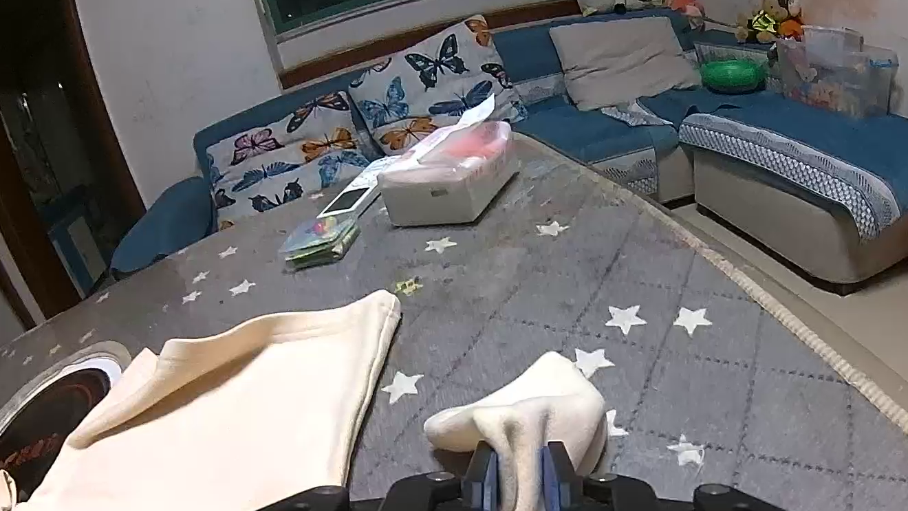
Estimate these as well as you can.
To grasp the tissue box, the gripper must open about 6.9 cm.
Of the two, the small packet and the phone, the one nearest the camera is the small packet.
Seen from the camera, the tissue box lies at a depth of 40.9 cm.
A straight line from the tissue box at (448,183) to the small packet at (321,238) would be 12.5 cm long.
